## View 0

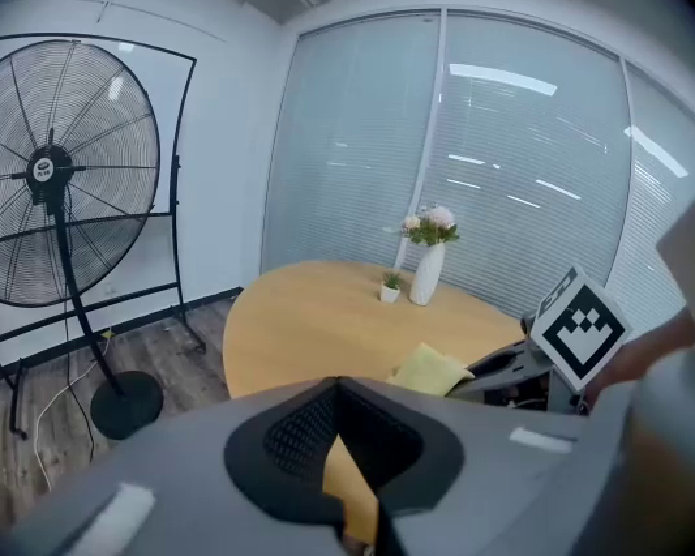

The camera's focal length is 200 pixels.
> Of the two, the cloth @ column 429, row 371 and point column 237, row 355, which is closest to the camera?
the cloth @ column 429, row 371
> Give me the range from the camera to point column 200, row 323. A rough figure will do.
124 centimetres
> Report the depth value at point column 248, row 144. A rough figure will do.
118 centimetres
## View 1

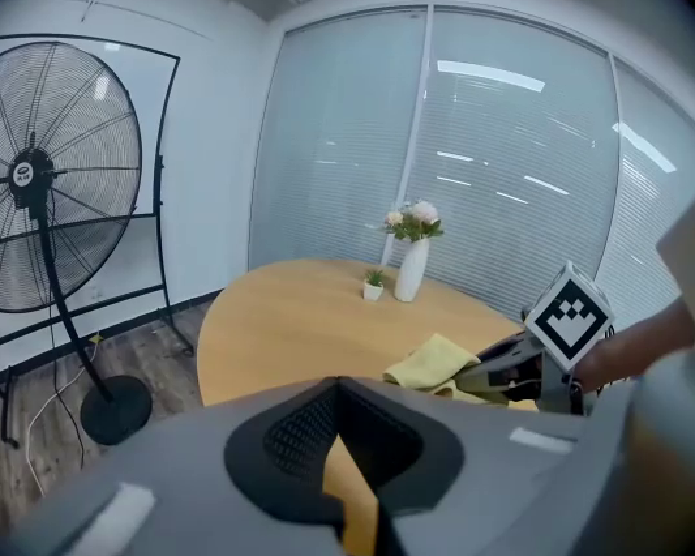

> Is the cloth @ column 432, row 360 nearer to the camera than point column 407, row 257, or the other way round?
the cloth @ column 432, row 360
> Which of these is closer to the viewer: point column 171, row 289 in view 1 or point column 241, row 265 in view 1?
point column 171, row 289 in view 1
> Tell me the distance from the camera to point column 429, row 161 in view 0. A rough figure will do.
88 centimetres
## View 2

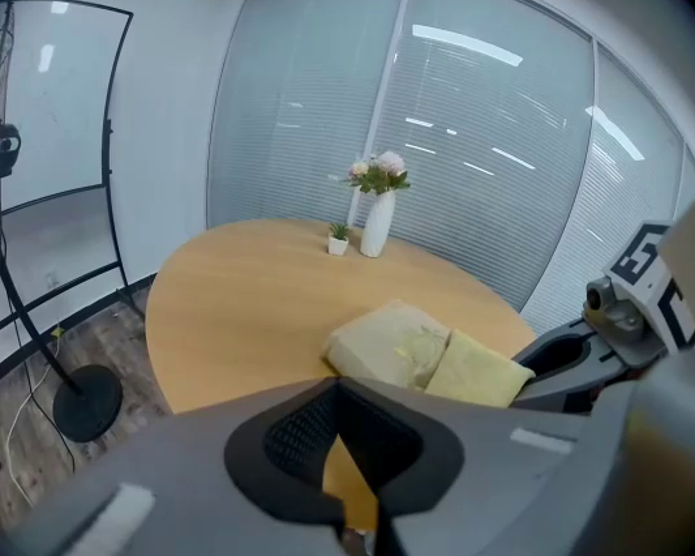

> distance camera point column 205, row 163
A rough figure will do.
109 centimetres
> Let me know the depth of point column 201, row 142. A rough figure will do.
100 centimetres
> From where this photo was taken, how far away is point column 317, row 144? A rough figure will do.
90 centimetres
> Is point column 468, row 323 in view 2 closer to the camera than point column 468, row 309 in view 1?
yes
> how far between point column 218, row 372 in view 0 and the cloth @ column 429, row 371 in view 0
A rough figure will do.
118 centimetres
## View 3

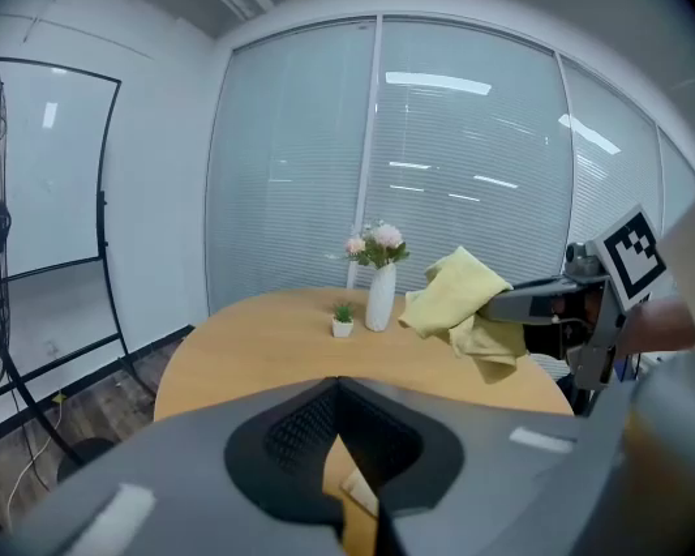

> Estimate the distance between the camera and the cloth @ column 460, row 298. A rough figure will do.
19 centimetres
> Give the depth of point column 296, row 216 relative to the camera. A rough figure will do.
102 centimetres
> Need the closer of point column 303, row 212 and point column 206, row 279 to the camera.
point column 303, row 212
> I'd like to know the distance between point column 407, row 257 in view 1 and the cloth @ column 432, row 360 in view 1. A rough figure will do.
39 centimetres
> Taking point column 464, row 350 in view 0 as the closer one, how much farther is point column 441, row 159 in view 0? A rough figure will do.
45 centimetres
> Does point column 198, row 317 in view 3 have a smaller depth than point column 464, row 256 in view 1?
no
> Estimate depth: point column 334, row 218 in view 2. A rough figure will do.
103 centimetres
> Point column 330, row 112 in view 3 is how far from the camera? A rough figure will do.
87 centimetres
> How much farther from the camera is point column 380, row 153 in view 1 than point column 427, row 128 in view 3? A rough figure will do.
15 centimetres
